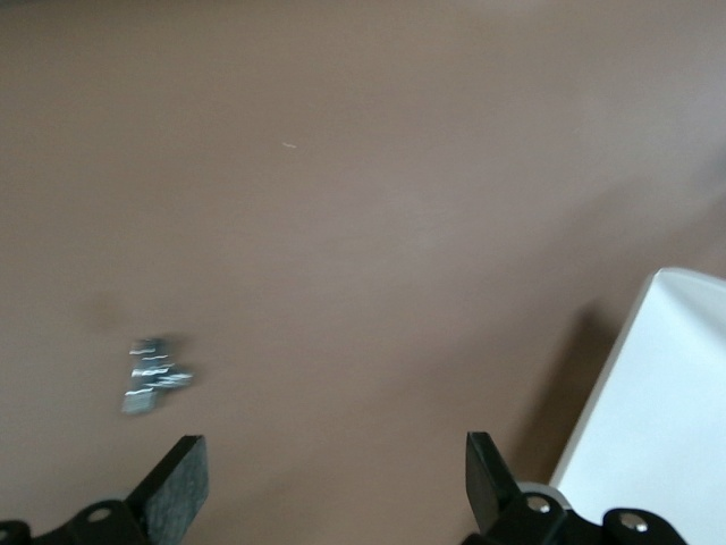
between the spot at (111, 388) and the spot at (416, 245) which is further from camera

spot at (416, 245)

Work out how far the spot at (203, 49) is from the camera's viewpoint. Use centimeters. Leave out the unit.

40.6

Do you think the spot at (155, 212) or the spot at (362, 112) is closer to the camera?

spot at (155, 212)

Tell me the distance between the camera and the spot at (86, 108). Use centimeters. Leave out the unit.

37.4

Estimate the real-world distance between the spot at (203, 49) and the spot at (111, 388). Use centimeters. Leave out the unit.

31.1

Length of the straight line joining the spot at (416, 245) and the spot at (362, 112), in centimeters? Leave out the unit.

14.3

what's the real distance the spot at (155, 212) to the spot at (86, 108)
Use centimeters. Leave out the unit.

10.8

